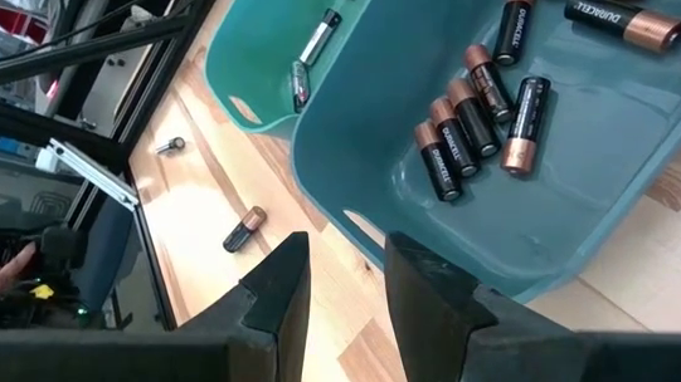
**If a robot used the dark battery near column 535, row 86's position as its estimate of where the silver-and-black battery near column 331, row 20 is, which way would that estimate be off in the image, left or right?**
right

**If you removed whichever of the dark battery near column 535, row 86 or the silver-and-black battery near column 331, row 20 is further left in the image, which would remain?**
the dark battery

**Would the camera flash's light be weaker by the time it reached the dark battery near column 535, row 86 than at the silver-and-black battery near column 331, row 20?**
no

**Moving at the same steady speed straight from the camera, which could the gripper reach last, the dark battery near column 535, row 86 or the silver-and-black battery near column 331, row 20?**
the silver-and-black battery

